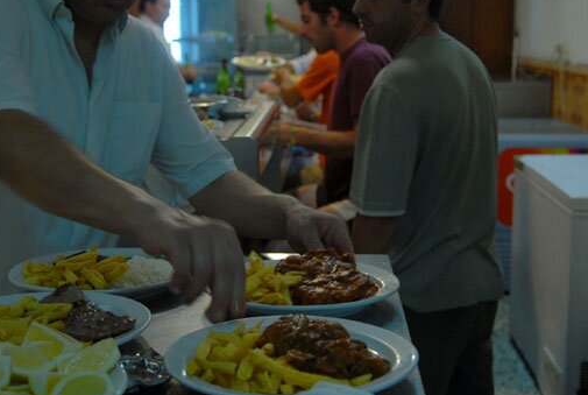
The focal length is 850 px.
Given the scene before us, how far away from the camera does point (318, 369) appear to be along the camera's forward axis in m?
1.00

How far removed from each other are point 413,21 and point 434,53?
287 millimetres

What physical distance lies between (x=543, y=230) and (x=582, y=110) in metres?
1.99

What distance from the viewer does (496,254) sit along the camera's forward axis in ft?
8.06

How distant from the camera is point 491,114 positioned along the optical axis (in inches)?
96.7

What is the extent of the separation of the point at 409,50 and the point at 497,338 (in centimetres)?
222

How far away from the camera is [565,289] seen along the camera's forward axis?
3.15 metres

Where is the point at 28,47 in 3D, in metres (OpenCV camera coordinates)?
(-0.52, -0.29, 1.67)

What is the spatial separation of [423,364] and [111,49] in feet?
4.00

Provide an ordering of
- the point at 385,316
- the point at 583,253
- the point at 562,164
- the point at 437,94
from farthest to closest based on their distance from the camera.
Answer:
the point at 562,164 → the point at 583,253 → the point at 437,94 → the point at 385,316

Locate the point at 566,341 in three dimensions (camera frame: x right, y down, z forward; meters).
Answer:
(1.00, 0.53, 3.13)

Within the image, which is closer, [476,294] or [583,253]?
[476,294]

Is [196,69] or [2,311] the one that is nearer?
[2,311]

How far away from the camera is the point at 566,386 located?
3.15m

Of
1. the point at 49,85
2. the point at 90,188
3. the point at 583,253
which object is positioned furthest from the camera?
the point at 583,253

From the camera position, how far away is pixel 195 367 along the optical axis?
1.02m

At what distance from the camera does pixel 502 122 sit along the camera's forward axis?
5.67 metres

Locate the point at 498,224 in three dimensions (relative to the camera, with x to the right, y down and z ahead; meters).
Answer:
(1.14, 0.15, 4.72)

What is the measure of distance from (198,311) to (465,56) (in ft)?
4.60

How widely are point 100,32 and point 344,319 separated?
0.95 m

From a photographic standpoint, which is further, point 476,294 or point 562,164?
point 562,164

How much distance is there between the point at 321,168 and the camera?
4.51 m

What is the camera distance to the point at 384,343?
1.12 metres
